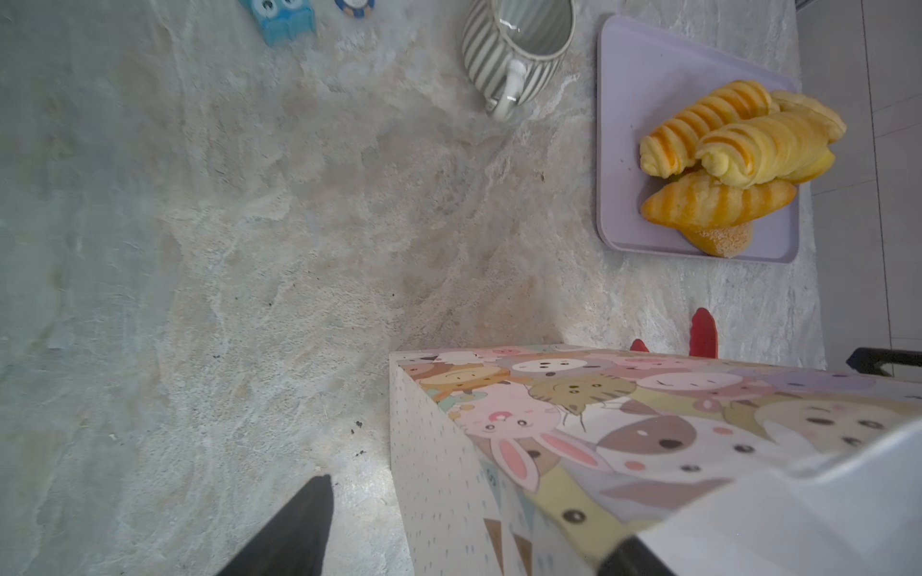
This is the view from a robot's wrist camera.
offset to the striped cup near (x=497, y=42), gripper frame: right: 4.7 centimetres, up: 15.1 centimetres, forward: 28.9 centimetres
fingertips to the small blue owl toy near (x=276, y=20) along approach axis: 28.4 centimetres
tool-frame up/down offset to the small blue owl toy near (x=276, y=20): up: 16.4 centimetres
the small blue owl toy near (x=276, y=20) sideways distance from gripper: left: 14.1 centimetres
